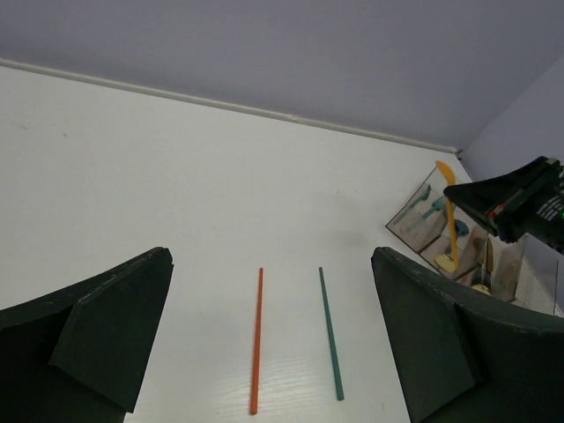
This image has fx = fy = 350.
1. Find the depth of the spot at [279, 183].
approx. 61.7 cm
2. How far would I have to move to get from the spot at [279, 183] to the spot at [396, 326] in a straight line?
approx. 50.6 cm
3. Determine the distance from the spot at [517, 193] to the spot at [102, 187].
approx. 53.4 cm
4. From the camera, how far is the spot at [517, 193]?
approx. 40.1 cm
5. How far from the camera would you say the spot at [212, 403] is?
approx. 36.8 cm
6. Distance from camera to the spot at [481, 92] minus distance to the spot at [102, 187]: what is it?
approx. 35.2 cm
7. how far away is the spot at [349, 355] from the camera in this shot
approx. 46.3 cm
